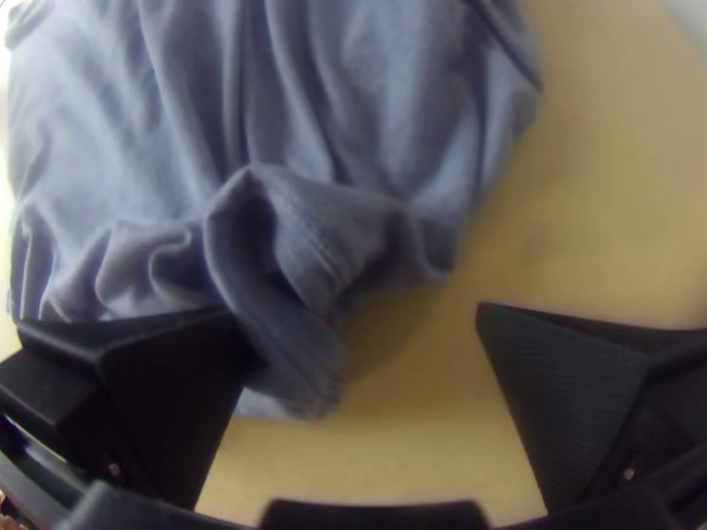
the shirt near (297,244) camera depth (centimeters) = 9
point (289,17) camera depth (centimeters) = 12
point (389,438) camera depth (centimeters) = 15
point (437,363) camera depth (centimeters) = 14
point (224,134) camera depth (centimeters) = 12
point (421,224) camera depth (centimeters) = 11
